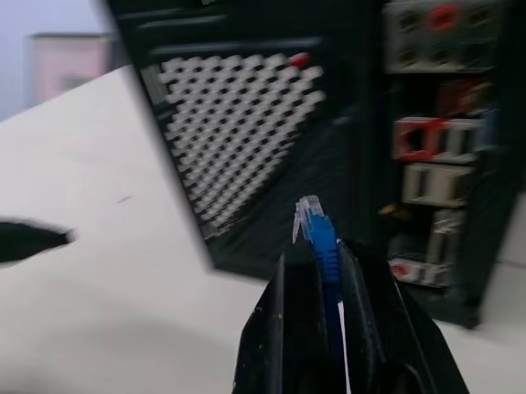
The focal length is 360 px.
Can I get the width of the port strip?
[A] 1.3 cm
[B] 2.8 cm
-> B
How far is the port strip from me, looking through this camera?
[A] 16.4 cm
[B] 24.3 cm
-> A
